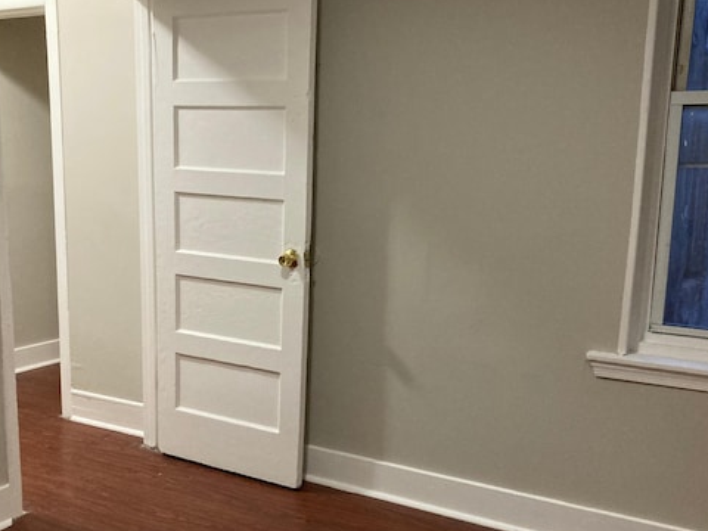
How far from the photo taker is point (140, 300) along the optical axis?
136 inches

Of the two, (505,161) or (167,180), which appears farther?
(167,180)

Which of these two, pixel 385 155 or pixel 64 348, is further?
pixel 64 348

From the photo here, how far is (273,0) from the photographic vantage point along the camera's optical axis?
2790 millimetres

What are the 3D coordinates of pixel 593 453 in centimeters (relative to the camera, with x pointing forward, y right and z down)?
(254, 83, 65)

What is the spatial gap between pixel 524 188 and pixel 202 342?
1463 mm

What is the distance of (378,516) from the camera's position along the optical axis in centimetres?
276

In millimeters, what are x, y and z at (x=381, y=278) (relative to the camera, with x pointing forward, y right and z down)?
(2837, 104, 49)

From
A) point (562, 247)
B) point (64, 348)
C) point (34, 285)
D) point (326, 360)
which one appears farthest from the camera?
point (34, 285)

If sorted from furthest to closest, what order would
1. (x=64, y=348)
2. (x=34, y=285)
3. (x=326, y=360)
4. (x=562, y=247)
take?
(x=34, y=285), (x=64, y=348), (x=326, y=360), (x=562, y=247)

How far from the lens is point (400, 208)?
9.08 feet

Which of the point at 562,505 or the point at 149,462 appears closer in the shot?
the point at 562,505

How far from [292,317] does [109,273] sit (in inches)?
44.2

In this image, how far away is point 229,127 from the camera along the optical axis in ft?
9.64

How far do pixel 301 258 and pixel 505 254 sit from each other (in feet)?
2.53

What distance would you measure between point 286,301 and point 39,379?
2233 millimetres

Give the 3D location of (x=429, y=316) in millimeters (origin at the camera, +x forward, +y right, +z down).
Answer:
(2758, 282, 189)

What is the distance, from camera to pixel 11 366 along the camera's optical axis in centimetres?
259

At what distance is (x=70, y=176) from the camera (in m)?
3.58

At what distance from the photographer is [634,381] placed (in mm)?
2441

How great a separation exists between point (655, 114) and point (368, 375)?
1.39 m

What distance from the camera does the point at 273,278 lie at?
2.92m

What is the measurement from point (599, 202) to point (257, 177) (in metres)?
1.27
